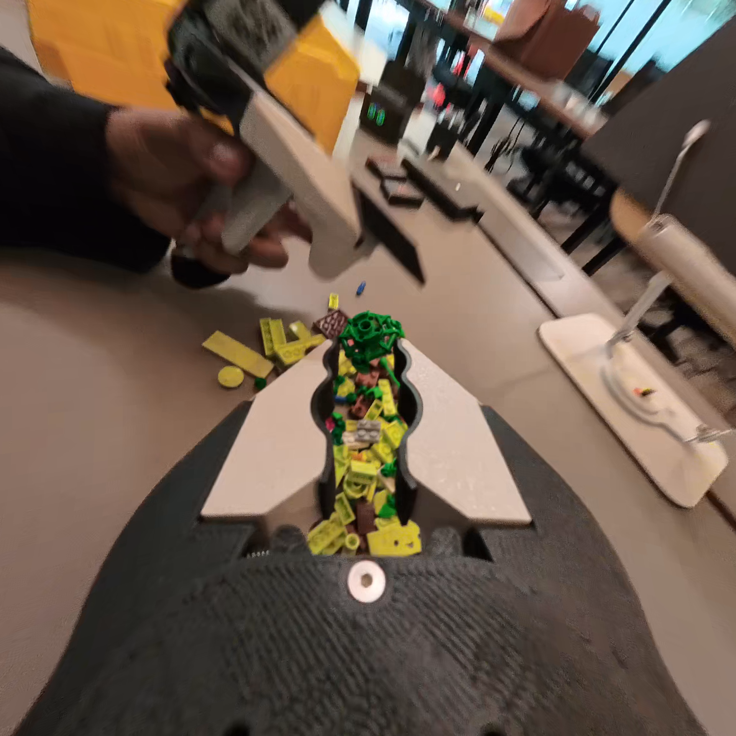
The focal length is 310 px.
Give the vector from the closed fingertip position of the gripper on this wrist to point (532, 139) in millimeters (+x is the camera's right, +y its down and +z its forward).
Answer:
(1771, -2451, 3177)

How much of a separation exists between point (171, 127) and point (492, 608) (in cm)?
22.1

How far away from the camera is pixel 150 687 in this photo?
1.56 inches

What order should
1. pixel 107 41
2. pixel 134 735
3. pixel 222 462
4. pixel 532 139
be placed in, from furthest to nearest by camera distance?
1. pixel 532 139
2. pixel 107 41
3. pixel 222 462
4. pixel 134 735

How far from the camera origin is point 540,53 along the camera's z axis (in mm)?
1639

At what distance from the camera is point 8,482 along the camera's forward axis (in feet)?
0.468

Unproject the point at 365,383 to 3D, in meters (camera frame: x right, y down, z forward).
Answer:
(-0.002, 0.012, 0.232)

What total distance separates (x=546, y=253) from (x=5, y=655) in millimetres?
664

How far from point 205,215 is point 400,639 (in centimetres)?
21.6

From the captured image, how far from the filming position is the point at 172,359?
0.660ft

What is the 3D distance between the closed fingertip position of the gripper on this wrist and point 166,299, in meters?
0.167

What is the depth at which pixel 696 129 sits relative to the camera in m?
0.260

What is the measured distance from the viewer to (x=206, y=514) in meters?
0.063

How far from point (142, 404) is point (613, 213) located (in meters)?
0.429

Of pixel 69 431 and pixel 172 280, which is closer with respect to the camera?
pixel 69 431

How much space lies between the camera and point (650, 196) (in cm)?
27.9

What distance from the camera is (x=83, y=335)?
0.622 feet

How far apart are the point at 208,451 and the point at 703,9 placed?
7119 mm

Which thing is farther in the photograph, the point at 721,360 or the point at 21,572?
the point at 721,360

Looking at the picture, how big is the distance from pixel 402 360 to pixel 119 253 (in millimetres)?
232

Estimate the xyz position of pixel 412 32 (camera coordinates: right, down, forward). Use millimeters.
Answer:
(356, -2674, 2463)

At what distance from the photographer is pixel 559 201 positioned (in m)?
1.732

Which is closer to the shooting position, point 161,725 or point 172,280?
point 161,725

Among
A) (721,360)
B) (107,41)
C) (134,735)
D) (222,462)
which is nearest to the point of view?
(134,735)

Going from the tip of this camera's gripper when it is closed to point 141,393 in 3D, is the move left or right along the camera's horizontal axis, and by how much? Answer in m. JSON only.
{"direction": "left", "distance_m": 0.135}

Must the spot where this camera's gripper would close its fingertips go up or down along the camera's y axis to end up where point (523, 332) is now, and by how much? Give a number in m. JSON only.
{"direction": "up", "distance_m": 0.027}

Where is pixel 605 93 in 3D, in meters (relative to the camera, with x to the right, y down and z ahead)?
(2.031, -2.342, 2.636)
